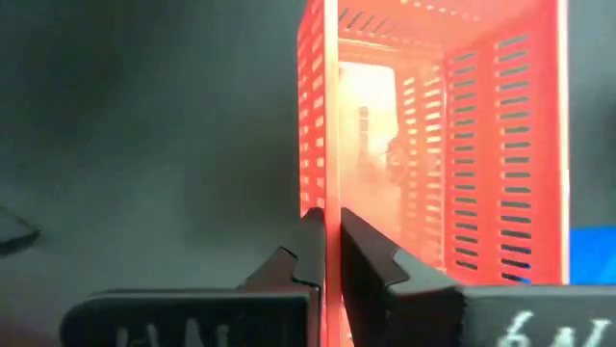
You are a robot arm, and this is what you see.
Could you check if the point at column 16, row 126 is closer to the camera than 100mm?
No

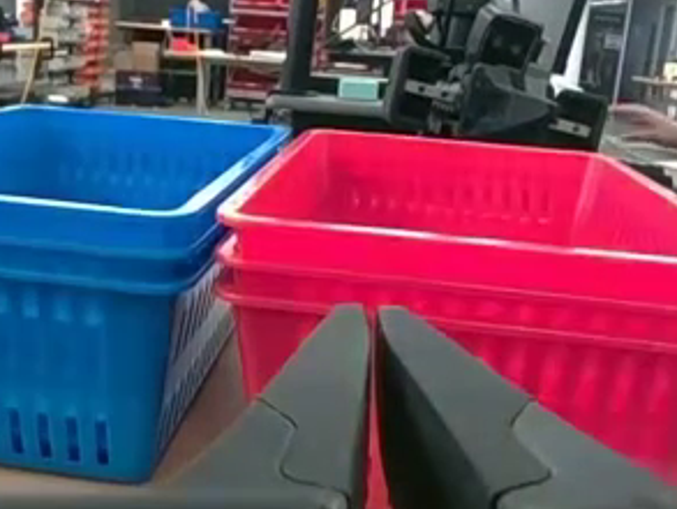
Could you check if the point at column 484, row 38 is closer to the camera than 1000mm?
Yes

